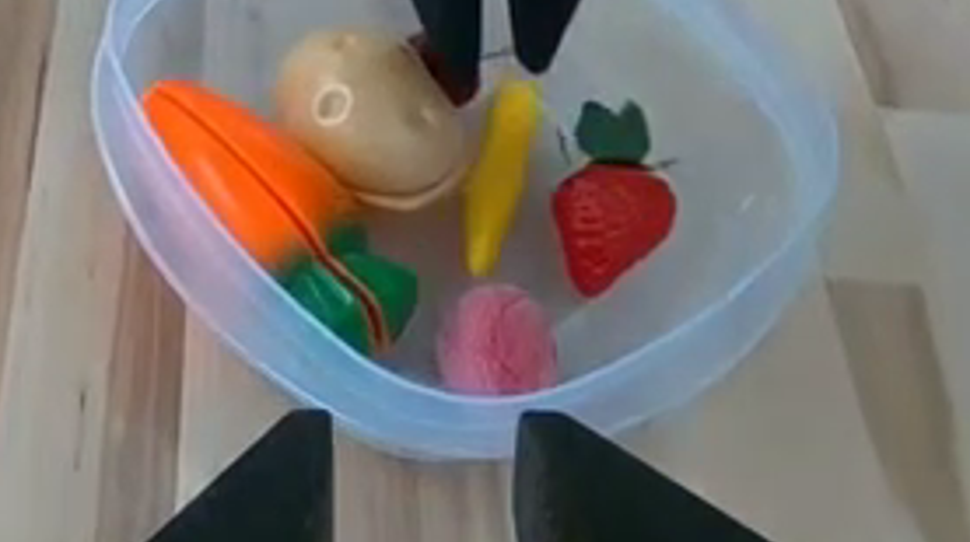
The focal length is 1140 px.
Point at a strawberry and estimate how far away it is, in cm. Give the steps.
Location: (618, 197)
Edge pixels: (614, 113), (614, 281)
Span in the image = 281 - 113 = 168 px
Physical span ≈ 4.7 cm
Distance = focal length × physical span / span in the image = 1140 × 4.7 / 168 = 31.9 cm
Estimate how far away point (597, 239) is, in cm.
29.7
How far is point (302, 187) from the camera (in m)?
0.278
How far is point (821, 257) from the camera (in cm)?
33.3
